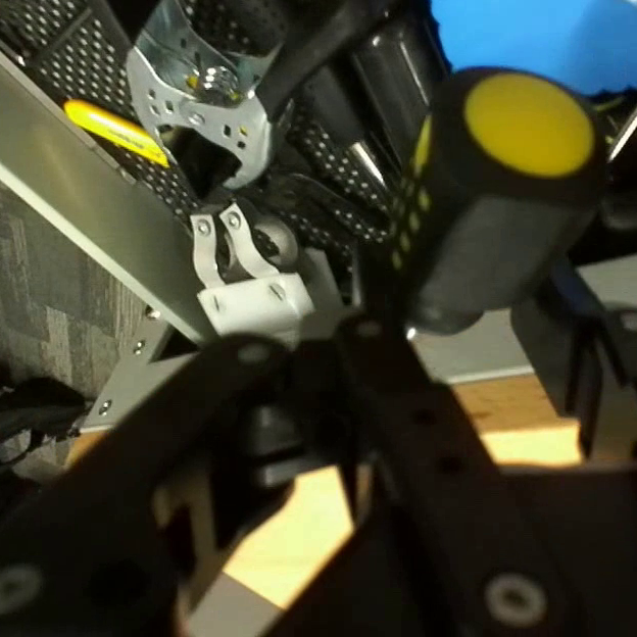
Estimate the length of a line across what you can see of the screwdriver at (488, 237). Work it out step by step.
Real span ≈ 5.4 cm
Endpoints: (458, 332), (539, 76)
Span in the image = √((539 - 458)² + (332 - 76)²) = 269 px
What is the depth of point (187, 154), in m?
0.35
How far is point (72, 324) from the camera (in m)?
2.21
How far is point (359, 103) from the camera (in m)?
0.31
